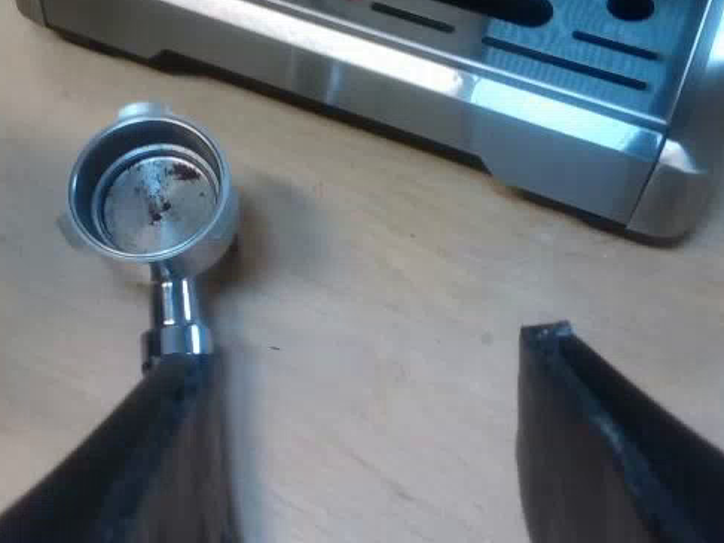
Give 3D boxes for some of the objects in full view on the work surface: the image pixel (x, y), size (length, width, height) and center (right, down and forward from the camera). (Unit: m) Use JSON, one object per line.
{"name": "metal portafilter", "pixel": [152, 188], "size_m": [0.084, 0.057, 0.069], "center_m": [-0.071, -0.009, 0.351]}

